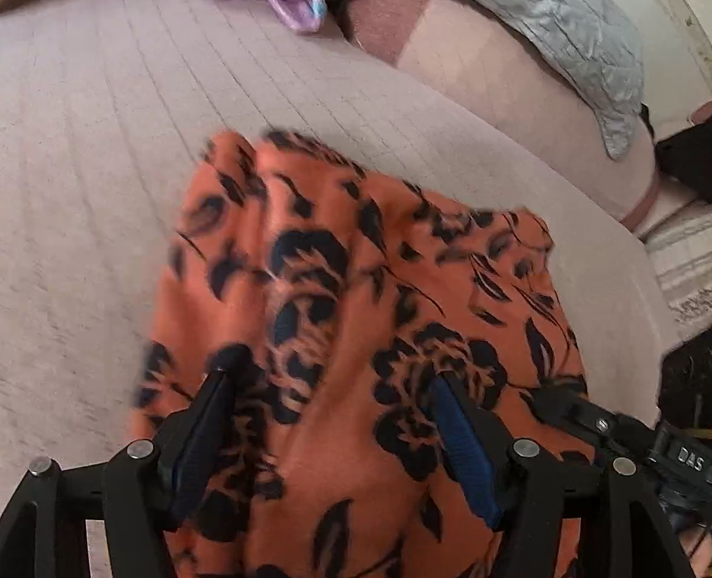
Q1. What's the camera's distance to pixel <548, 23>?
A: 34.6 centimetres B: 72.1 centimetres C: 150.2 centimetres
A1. A

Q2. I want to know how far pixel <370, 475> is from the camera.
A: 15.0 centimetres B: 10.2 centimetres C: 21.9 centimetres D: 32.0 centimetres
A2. B

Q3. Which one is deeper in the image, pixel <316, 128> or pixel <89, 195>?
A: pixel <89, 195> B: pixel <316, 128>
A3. B

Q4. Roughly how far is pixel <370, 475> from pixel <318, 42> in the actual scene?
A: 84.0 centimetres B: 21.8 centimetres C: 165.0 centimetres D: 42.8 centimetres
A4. D

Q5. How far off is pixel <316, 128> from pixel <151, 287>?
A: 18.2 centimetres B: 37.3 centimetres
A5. A

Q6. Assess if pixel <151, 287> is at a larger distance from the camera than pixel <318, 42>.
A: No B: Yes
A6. A

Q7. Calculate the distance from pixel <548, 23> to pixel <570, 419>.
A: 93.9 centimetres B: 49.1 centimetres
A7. B

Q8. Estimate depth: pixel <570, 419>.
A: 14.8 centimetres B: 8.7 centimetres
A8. A

